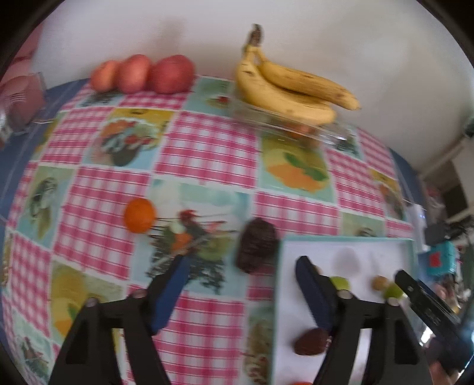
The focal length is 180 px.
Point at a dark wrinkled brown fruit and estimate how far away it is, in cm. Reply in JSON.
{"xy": [259, 241], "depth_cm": 16.5}
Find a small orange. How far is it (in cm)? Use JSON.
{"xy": [140, 214], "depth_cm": 15.1}
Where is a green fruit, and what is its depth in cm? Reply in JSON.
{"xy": [341, 284], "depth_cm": 15.8}
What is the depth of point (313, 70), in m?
0.26
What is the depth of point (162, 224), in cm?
17.9
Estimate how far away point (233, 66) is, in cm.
27.7
